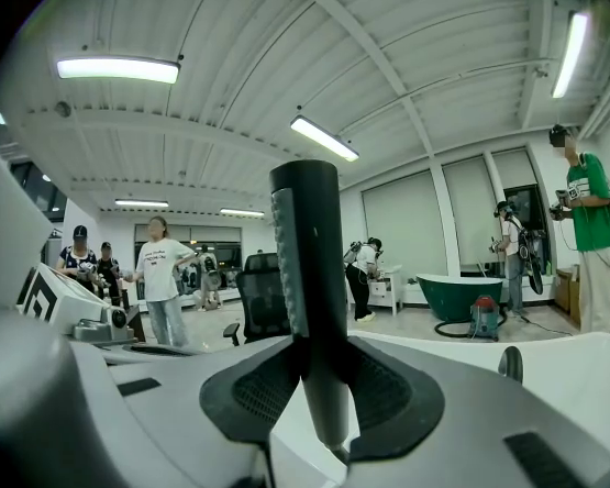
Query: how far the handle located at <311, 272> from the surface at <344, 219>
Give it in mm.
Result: That's roughly 3902 millimeters.
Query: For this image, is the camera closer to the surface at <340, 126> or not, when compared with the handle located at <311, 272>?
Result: No
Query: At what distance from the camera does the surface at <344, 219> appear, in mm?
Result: The depth is 3817 millimeters.
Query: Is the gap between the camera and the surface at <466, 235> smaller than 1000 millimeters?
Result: No
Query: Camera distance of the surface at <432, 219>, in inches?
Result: Roughly 96.7 inches.
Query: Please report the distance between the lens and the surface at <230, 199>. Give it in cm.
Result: It's 384.5 centimeters away.
